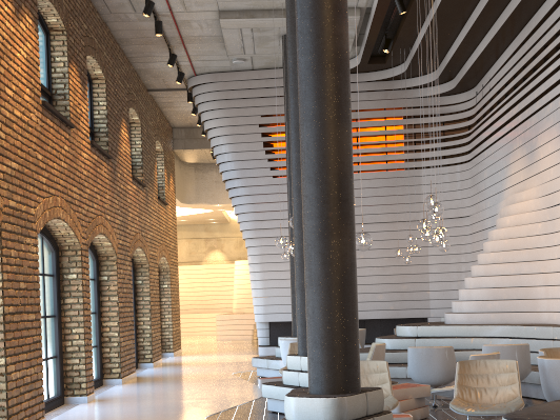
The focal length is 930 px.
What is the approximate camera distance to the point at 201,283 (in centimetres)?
3803

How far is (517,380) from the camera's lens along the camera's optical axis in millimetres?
8211

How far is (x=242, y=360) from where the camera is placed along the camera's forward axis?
2106 centimetres

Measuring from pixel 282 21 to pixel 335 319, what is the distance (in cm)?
1024

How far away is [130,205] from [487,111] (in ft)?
22.6

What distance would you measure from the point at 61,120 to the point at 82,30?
2375 mm

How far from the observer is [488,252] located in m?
14.1

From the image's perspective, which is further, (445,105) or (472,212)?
(445,105)

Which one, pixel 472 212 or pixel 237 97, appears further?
pixel 237 97

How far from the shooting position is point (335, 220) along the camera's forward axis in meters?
6.50

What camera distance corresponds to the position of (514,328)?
12.6 metres

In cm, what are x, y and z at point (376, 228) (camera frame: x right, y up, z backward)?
(198, -40, -1911)

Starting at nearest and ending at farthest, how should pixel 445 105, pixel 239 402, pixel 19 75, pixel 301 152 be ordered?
pixel 301 152 < pixel 19 75 < pixel 239 402 < pixel 445 105

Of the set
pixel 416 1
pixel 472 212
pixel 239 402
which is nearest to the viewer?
pixel 239 402

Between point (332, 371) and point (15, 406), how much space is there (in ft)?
15.0

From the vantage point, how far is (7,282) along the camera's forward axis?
9629mm

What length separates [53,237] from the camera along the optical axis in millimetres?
12997

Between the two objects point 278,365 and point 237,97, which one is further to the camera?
point 237,97

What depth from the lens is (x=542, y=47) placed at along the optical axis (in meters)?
13.6

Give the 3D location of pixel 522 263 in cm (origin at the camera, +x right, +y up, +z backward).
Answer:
(348, -77, -1319)

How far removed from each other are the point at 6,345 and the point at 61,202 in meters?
3.16

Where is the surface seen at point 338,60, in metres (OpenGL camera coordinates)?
(0.41, 1.04, -6.63)

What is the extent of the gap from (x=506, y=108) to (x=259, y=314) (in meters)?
7.31
